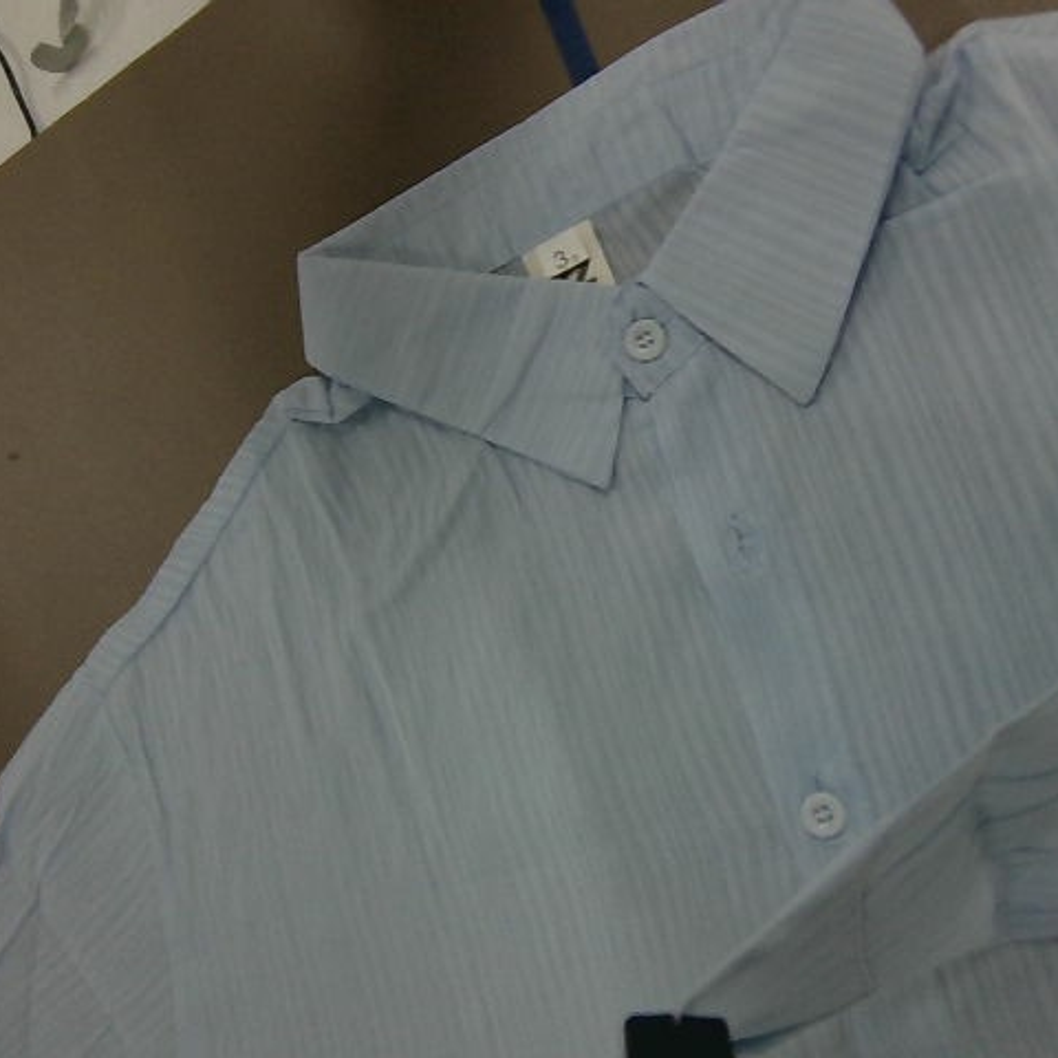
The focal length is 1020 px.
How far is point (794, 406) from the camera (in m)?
0.294
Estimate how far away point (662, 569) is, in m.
0.307
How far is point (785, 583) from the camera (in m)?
0.293
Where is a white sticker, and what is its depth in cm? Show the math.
Location: (574, 254)
Edge pixels: (539, 277), (602, 250)
Apparent size = √((602 - 539)² + (277 - 250)²) = 69 px
True size ≈ 2.2 cm
Distance = focal length · true size / apparent size = 1020 · 2.2 / 69 = 32.5 cm
